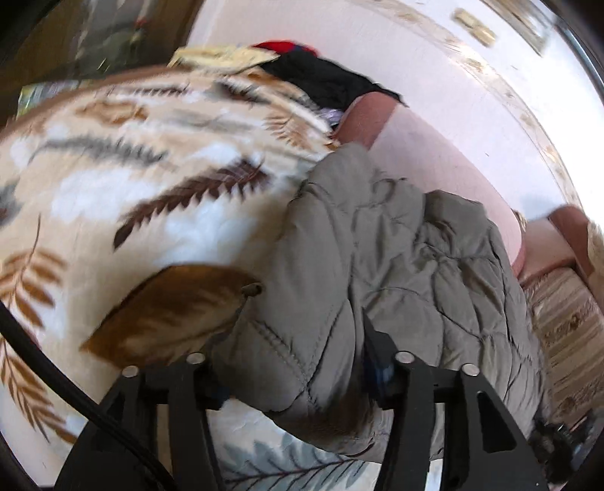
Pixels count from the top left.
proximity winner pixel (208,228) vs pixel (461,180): pixel (208,228)
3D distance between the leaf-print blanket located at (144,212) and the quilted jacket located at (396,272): 0.232 m
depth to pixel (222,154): 0.267 m
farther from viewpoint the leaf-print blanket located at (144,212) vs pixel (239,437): the leaf-print blanket located at (144,212)
